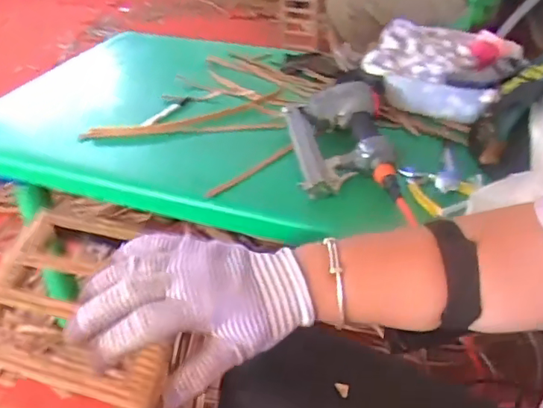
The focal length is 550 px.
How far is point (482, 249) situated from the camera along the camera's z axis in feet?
1.271

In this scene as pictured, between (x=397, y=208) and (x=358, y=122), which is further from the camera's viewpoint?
(x=358, y=122)

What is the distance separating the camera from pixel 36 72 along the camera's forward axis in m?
2.213

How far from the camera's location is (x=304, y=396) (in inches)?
18.65

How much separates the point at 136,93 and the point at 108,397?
0.704 m

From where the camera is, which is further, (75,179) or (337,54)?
(337,54)

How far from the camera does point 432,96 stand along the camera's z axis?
0.792m

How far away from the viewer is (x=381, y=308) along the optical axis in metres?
0.392

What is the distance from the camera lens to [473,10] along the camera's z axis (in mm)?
1549

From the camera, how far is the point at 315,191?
27.71 inches

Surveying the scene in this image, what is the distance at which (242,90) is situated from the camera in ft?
3.088

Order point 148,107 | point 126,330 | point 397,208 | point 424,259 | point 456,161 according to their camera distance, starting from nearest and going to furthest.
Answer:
point 126,330
point 424,259
point 397,208
point 456,161
point 148,107

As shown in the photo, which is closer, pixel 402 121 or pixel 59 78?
pixel 402 121

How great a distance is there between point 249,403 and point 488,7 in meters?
1.455

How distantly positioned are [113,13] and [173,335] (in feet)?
7.375

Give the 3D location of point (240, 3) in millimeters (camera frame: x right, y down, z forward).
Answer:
(-118, -761, 2106)

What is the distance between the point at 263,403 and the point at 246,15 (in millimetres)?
1790

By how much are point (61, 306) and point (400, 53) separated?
617 mm

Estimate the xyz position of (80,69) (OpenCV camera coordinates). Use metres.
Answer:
(-0.341, -0.240, 0.993)

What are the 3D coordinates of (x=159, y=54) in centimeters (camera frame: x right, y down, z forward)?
(-20.7, -27.5, 102.3)

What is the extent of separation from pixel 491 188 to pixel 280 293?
354 mm

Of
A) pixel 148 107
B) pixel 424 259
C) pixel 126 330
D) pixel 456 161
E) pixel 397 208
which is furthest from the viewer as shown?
pixel 148 107

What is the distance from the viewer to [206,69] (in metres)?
1.018
